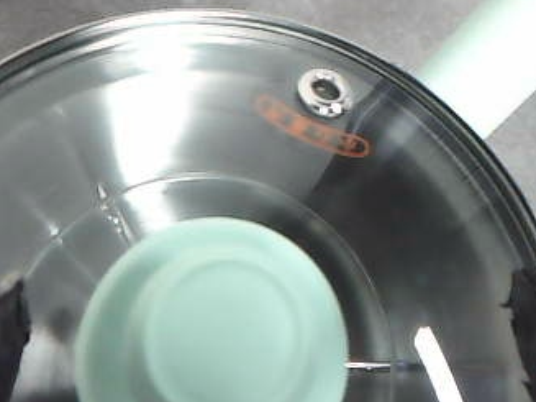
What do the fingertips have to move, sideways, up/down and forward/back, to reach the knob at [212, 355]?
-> left 1.1 centimetres / down 0.9 centimetres / back 0.4 centimetres
